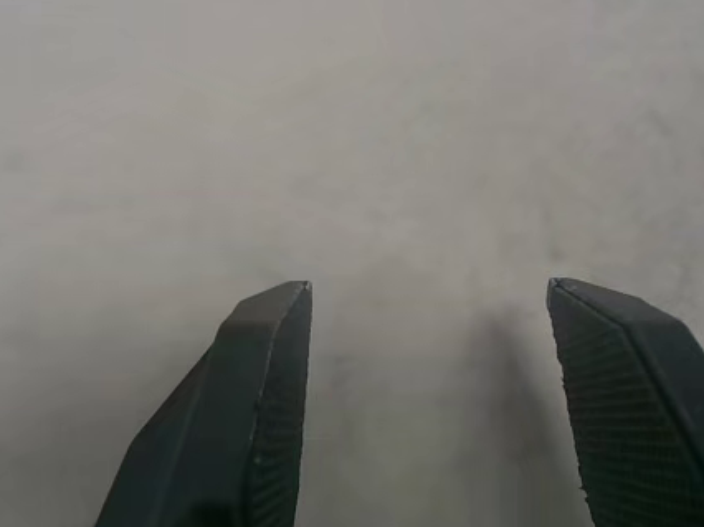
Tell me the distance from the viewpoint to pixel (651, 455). 6.7 cm
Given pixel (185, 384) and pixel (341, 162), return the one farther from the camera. pixel (341, 162)
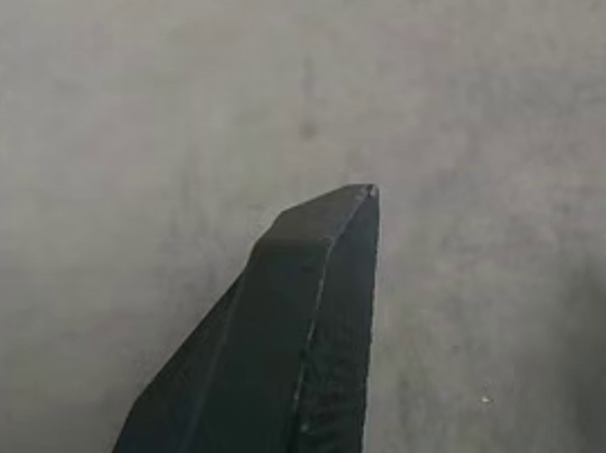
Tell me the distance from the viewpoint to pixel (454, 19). 13.2 cm
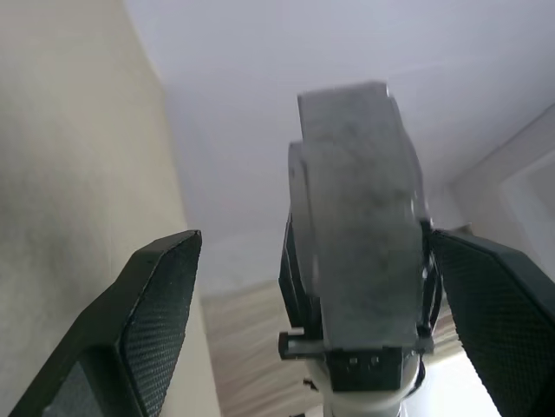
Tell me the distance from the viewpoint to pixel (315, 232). 10.4 cm
